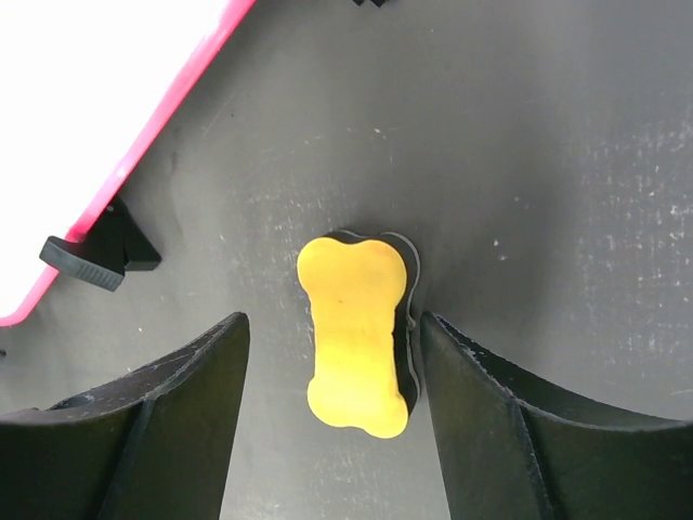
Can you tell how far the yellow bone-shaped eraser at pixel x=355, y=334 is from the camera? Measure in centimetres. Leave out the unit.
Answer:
14.2
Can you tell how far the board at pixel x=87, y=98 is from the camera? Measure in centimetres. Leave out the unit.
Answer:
14.2
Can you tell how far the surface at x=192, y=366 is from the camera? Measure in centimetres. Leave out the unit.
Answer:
9.4
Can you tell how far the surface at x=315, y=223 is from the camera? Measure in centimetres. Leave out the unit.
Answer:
16.1
